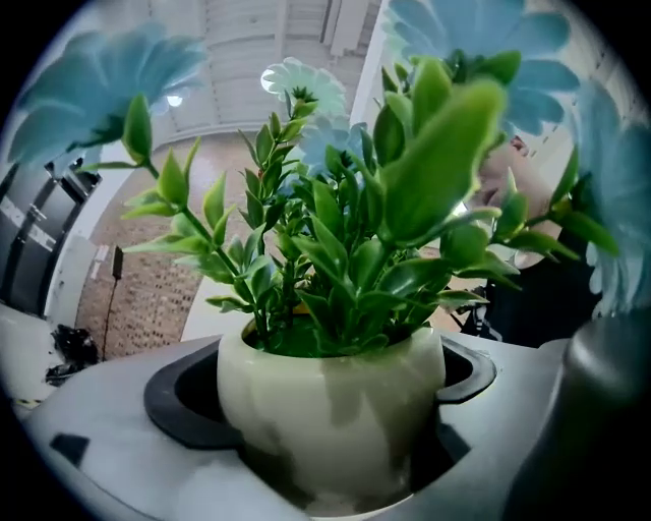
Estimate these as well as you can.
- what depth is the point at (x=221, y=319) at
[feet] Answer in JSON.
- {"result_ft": 4.1}
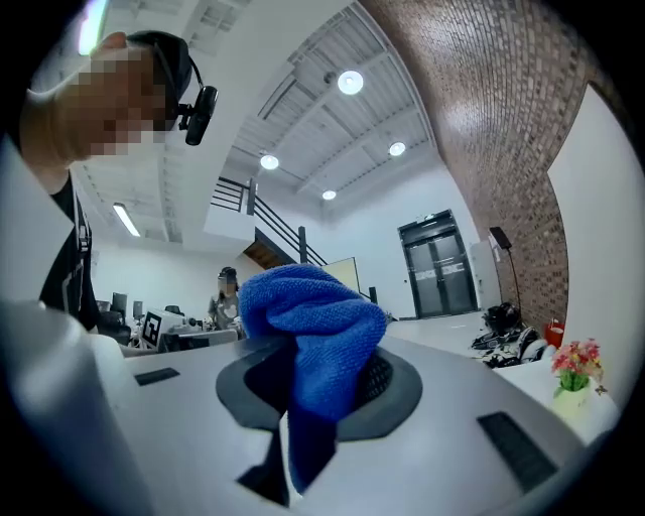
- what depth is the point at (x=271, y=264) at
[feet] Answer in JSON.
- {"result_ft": 14.2}
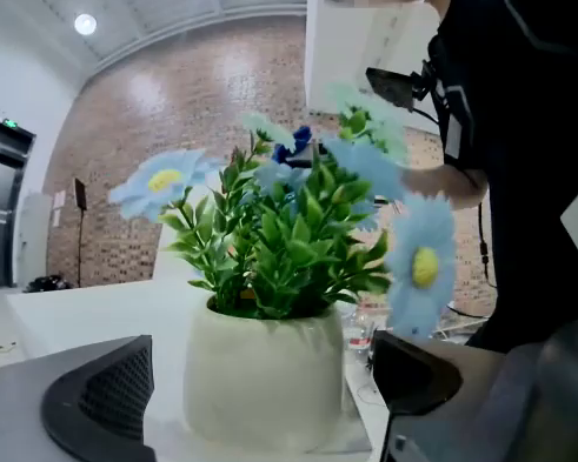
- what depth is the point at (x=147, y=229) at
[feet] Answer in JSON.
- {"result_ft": 5.2}
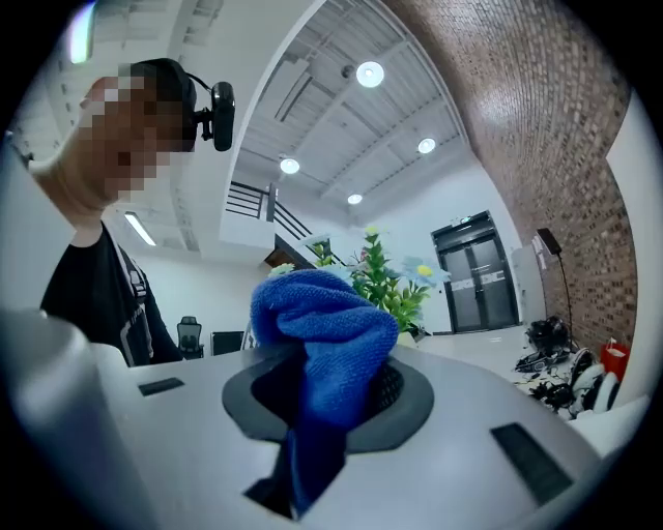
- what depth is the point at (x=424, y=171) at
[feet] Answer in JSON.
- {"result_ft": 14.9}
